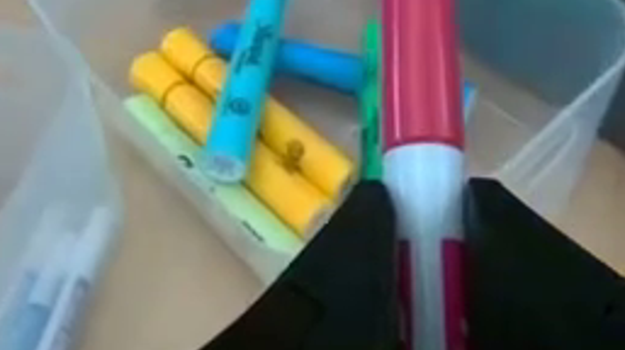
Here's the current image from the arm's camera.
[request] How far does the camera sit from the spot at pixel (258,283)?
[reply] Looks like 30.4 centimeters.
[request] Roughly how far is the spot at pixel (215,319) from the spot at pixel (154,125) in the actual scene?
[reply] Around 8.7 centimeters.
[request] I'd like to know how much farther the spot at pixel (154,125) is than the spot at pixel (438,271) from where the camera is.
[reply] About 23.5 centimeters.
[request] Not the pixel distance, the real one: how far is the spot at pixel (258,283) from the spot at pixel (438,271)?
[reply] They're about 21.2 centimeters apart.
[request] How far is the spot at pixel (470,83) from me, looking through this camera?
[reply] Somewhere near 34.3 centimeters.
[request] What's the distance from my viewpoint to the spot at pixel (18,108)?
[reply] 32.8 centimeters from the camera.
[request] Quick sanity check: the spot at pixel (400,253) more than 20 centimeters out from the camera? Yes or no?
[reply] no
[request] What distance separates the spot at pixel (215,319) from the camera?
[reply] I'd say 29.7 centimeters.
